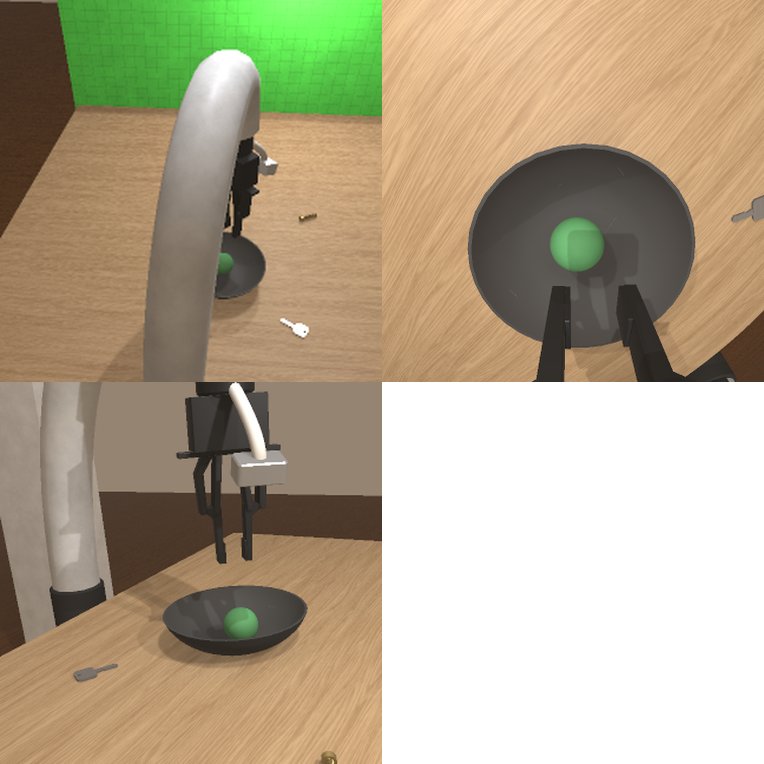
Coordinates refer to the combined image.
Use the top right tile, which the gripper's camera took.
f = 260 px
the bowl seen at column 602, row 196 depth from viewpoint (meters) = 0.216
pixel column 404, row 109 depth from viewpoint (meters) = 0.197
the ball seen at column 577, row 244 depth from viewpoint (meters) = 0.182
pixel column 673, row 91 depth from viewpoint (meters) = 0.201
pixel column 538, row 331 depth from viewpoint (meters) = 0.212
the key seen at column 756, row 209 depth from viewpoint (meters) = 0.224
